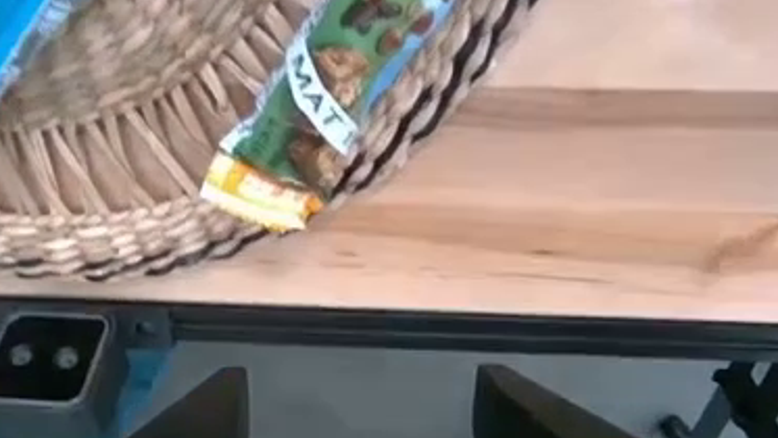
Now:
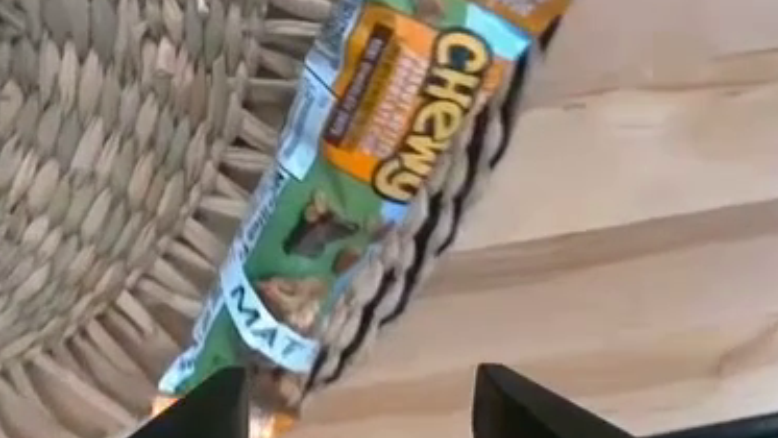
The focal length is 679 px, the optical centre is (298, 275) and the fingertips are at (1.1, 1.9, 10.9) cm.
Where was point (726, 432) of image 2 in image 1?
[712, 332]
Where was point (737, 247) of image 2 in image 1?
[749, 137]
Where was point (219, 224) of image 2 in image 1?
[293, 13]
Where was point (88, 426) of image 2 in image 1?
[157, 185]
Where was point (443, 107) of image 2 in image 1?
out of view
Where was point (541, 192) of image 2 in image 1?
[573, 42]
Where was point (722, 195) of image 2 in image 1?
[741, 79]
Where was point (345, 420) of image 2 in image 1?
[370, 234]
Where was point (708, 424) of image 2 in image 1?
[696, 319]
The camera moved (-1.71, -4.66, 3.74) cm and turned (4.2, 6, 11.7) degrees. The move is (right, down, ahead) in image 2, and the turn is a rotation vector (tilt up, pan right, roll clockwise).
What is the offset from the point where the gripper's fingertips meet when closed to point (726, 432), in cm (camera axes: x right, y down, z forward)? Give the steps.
In image 1: (712, 332)
Lens distortion: small
Corrected for the turn = (712, 332) rotated by (-4.2, -6, -11.7) degrees = (629, 303)
Parallax in y = 303 - 432 = -129 px
Pixels from centre = 303 - 275 = 28 px
Depth = (focal length × move down - pixels from centre × move ahead) / parallax = (679 × (-4.66) - 28 × 3.74) / (-129) = (-3164.14 - 104.72) / (-129) = -3268.86 / (-129) = 25.3 cm
Right of the camera ≈ 16.2 cm
Down from the camera ≈ 5.9 cm
From the fingertips = (right, down, depth) - fingertips = (16.2, 5.9, 25.3) - (1.1, 1.9, 10.9) = (15.1, 4.0, 14.4) cm
Would closing now pinch that exact spot? no
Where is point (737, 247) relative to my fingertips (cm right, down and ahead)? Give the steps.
In image 1: (749, 137)
Lens distortion: small
Corrected for the turn = (749, 137) rotated by (-4.2, -6, -11.7) degrees = (618, 119)
Parallax in y = 119 - 247 = -128 px
Pixels from centre = 119 - 275 = -156 px
Depth = (focal length × move down - pixels from centre × move ahead) / parallax = (679 × (-4.66) - (-156) × 3.74) / (-128) = (-3164.14 - (-583.44)) / (-128) = -2580.7 / (-128) = 20.2 cm
Right of the camera = (x - centre x) × depth / focal length = (737 - 298) × 20.2 / 679 = 13.1 cm
Down from the camera = (y - centre y) × depth / focal length = (247 - 275) × 20.2 / 679 = -0.8 cm
From the fingertips = (right, down, depth) - fingertips = (13.1, -0.8, 20.2) - (1.1, 1.9, 10.9) = (12.0, -2.7, 9.3) cm
Would closing now pinch that exact spot? no
